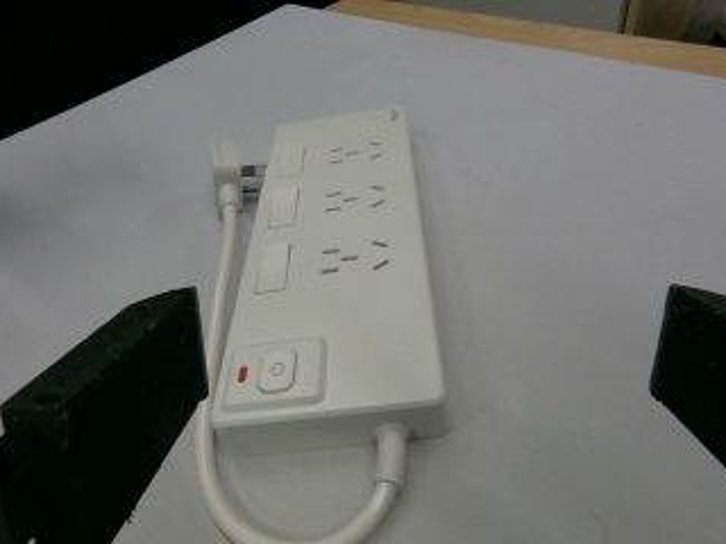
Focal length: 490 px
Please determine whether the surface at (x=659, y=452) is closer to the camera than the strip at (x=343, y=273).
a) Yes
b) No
a)
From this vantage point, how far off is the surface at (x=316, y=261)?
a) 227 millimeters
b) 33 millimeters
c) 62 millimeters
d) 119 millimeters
a)
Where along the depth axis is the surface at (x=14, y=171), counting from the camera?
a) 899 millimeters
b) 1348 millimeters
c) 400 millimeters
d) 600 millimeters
c)
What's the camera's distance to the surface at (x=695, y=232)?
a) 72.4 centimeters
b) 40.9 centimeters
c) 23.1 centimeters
c)
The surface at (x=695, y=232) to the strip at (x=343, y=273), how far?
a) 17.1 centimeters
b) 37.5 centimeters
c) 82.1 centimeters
a)
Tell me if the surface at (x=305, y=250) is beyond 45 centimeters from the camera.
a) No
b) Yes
a)
